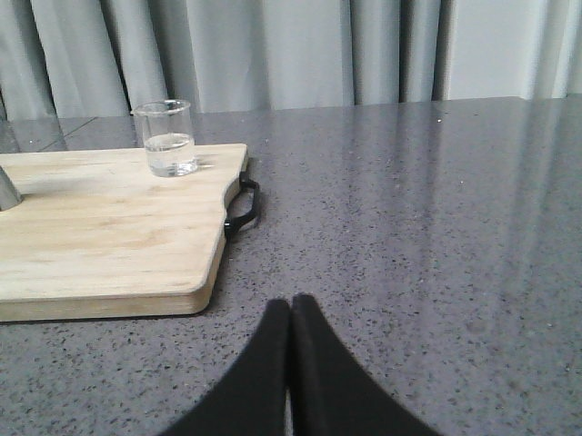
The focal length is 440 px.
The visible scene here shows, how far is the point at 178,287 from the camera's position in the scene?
0.809 ft

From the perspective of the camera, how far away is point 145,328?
246 mm

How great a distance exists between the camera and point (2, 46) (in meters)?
0.70

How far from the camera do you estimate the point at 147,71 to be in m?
0.69

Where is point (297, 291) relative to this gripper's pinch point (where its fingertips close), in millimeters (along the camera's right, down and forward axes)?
(1, 18, 152)

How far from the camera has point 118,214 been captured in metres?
0.34

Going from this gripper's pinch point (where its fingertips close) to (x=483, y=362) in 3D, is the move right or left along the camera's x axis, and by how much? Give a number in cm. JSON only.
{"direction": "right", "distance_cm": 8.8}

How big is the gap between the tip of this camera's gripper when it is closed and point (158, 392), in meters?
0.12

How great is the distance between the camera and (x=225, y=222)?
321 millimetres

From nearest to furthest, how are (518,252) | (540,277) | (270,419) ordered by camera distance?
(270,419)
(540,277)
(518,252)

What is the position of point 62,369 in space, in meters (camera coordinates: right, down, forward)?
(-0.114, 0.079, 0.222)

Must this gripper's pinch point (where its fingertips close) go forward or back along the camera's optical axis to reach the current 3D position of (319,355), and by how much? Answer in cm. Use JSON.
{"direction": "back", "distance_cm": 3.3}

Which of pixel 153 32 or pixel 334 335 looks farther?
pixel 153 32

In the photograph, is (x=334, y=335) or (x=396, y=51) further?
(x=396, y=51)

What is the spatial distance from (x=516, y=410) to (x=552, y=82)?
0.64m

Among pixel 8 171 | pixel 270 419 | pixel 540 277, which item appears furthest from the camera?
pixel 8 171

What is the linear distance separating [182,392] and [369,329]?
0.10 m

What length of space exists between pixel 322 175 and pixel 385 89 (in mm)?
332

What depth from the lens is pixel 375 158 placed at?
1.576ft

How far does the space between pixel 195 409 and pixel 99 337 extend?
7.85 inches

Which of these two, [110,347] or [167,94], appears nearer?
[110,347]

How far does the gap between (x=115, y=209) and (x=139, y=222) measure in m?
0.04

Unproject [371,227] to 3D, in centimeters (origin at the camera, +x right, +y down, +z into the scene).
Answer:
(5.9, 1.5, 33.9)

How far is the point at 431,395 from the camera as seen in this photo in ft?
0.64

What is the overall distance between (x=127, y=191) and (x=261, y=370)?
33.5 cm

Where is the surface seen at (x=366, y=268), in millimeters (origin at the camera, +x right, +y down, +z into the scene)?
(46, 39, 289)

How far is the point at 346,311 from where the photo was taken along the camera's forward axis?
25.1 centimetres
